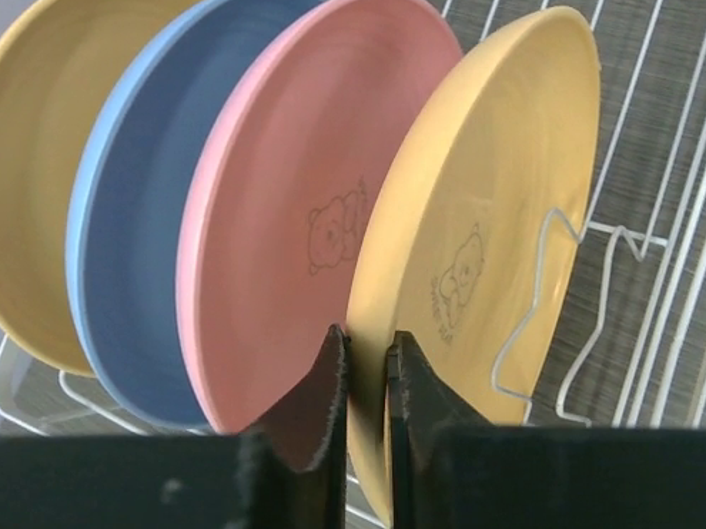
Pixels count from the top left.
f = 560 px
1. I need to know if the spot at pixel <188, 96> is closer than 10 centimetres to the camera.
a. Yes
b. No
b.
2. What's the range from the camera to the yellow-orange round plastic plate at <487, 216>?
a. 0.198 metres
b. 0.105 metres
a.
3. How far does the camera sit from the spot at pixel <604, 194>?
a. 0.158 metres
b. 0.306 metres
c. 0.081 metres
b.
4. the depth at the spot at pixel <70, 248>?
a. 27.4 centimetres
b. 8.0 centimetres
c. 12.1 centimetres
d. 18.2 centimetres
d.
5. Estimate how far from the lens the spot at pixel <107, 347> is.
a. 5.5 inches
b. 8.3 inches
b.
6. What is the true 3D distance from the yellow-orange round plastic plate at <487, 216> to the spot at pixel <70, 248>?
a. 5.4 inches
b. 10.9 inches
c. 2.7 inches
a.
